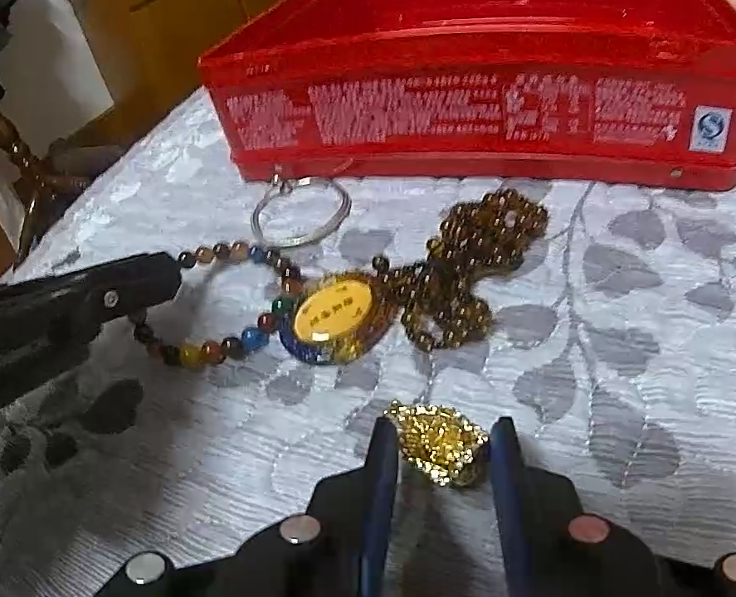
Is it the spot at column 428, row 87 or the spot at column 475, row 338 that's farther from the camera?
the spot at column 428, row 87
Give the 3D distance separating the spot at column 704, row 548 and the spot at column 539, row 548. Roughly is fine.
approx. 6 cm
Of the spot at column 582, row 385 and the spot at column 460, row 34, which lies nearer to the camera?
the spot at column 582, row 385
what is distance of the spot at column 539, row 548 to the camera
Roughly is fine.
approx. 7 cm
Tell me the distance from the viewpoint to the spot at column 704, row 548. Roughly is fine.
approx. 9 cm
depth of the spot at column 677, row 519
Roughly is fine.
approx. 10 cm
